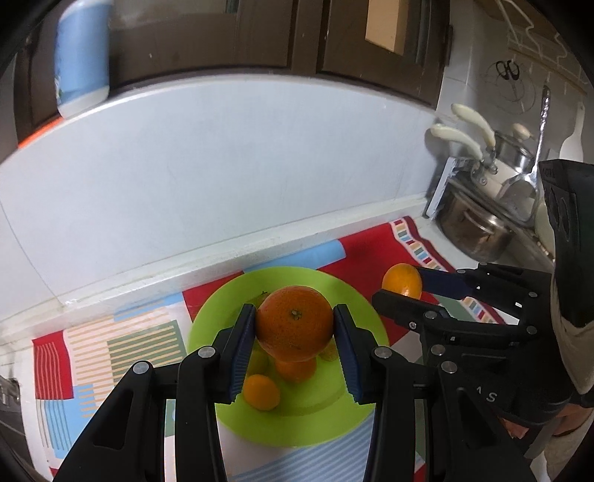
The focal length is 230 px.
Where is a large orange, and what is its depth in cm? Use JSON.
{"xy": [293, 320], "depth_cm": 9.4}
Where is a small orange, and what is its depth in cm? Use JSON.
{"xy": [403, 280], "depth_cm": 14.0}
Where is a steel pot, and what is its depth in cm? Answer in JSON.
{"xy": [475, 231], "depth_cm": 35.2}
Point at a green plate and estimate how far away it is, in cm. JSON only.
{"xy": [316, 410], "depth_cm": 17.9}
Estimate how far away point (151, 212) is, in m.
0.195
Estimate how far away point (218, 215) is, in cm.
24.3
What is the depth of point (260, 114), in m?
0.190
